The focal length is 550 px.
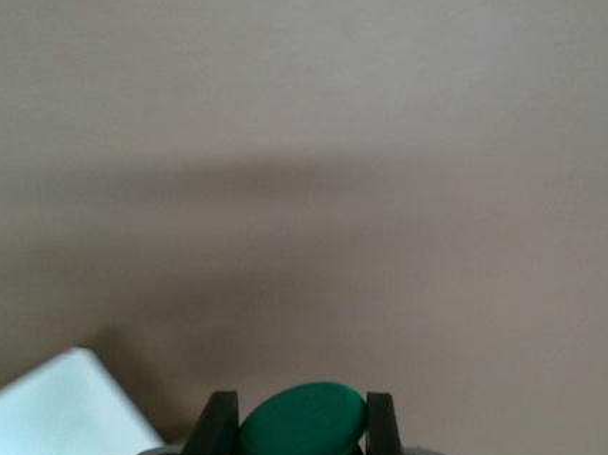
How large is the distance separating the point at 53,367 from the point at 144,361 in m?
0.081

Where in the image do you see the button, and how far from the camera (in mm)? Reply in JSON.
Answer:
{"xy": [302, 431], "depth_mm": 148}

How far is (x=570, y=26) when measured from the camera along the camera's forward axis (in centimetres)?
38.6

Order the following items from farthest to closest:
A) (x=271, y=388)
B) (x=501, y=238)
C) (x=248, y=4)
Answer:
(x=271, y=388), (x=501, y=238), (x=248, y=4)

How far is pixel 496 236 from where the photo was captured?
0.423m

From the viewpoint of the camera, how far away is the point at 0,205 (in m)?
0.420

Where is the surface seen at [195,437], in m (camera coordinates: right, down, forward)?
(-0.026, 0.051, 0.134)

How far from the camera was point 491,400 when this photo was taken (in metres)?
0.456

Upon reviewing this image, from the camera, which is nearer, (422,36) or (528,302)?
(422,36)

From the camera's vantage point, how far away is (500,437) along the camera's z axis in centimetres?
46.4

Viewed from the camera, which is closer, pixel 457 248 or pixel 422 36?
pixel 422 36

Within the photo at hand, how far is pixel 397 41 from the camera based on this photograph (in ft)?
1.281

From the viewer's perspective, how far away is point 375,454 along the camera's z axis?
0.123m

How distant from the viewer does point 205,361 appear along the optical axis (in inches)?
17.65

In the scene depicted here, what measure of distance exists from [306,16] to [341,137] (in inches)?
3.47

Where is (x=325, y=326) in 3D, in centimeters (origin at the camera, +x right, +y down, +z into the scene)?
(1.8, 7.9, 44.1)

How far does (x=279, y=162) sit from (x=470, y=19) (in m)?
0.172

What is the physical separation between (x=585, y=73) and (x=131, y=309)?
1.277 feet
